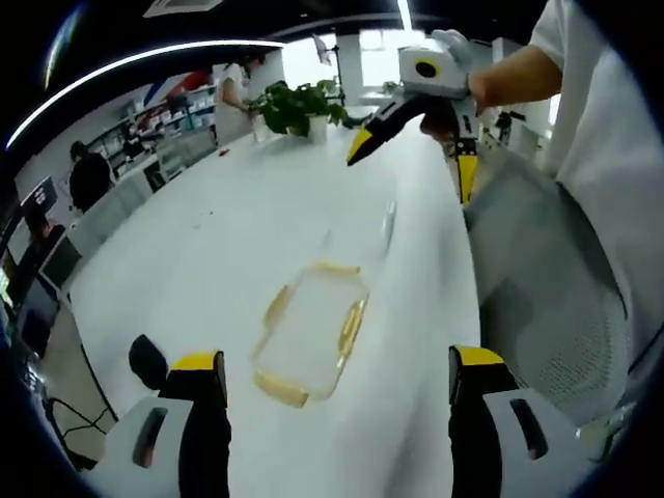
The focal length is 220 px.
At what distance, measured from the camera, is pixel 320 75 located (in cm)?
357.0

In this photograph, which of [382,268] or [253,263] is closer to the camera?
[382,268]

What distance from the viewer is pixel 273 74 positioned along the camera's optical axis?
163.44 inches

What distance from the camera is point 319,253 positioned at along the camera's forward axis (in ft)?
1.177

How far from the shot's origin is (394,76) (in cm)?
376.6

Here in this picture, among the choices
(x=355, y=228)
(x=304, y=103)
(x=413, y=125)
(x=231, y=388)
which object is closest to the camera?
(x=231, y=388)

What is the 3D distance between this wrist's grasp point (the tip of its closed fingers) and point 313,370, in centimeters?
13.2

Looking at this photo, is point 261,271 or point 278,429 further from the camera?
point 261,271

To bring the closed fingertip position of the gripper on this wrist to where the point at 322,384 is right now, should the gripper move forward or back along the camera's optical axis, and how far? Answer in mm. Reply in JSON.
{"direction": "forward", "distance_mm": 85}

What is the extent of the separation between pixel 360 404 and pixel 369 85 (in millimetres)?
5593

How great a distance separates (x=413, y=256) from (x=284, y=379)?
25.7cm

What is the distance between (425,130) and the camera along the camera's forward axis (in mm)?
252

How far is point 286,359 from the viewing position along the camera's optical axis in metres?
0.233

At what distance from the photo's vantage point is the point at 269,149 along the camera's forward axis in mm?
853

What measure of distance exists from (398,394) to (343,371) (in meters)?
0.067

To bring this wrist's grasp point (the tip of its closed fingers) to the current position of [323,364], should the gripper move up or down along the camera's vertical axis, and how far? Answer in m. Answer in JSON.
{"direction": "down", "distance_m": 0.080}

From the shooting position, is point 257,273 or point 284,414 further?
point 257,273

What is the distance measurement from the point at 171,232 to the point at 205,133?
2.577m

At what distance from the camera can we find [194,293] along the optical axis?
314mm

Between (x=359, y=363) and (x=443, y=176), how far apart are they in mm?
531

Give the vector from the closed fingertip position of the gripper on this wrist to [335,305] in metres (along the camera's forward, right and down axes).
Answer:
(0.160, 0.000, 0.023)

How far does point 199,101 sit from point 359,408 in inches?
223.66

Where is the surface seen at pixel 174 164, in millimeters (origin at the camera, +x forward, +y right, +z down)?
(2090, -2077, -1089)

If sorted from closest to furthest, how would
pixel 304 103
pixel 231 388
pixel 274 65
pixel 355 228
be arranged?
1. pixel 231 388
2. pixel 355 228
3. pixel 304 103
4. pixel 274 65

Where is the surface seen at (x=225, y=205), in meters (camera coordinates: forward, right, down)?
(0.523, -0.296, -0.116)

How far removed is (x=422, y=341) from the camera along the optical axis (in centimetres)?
23.4

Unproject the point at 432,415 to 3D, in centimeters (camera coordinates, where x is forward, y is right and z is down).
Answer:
(16.7, 10.0, 17.5)
